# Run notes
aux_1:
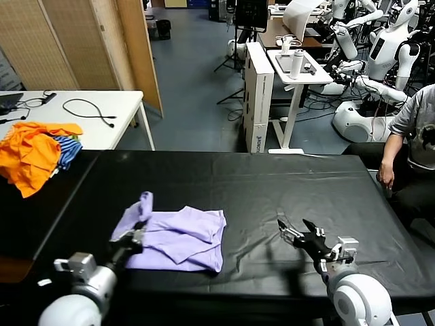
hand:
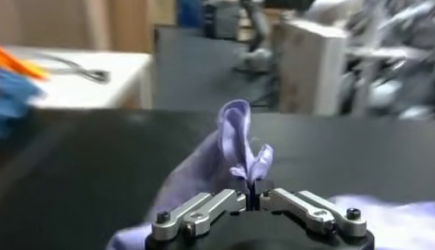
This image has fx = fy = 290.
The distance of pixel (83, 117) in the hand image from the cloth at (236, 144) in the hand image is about 44 cm.
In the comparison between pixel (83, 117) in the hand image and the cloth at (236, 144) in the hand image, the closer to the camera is the cloth at (236, 144) in the hand image.
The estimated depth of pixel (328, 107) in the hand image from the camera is 136 cm.
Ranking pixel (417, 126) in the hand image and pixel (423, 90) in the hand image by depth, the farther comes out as pixel (423, 90) in the hand image.
